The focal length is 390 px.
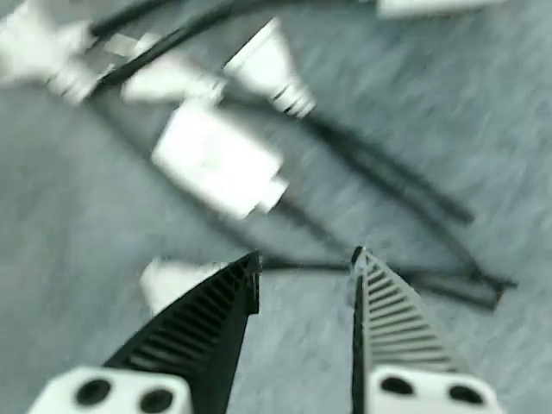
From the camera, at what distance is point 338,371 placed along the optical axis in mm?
221

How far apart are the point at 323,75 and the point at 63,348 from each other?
21.6 cm

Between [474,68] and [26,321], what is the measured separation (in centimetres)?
27.2

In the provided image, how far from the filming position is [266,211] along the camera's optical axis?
19.4cm

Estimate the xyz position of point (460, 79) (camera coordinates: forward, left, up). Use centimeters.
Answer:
(16.7, -7.9, 5.4)

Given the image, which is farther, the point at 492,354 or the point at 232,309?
the point at 492,354

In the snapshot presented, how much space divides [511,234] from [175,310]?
16.4 cm

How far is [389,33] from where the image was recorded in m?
0.16

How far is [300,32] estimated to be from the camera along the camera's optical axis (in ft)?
0.55

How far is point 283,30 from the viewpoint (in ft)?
0.55

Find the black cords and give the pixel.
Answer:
[382,179]

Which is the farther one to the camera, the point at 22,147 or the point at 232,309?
the point at 22,147

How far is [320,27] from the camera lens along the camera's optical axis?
0.544 feet

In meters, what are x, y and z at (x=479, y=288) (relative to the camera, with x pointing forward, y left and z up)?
(0.197, -0.102, -0.041)

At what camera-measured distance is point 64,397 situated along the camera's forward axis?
6.9 centimetres

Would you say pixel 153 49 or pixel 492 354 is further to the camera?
pixel 492 354

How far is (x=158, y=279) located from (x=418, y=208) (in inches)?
5.13

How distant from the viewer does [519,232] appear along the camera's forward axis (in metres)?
0.19
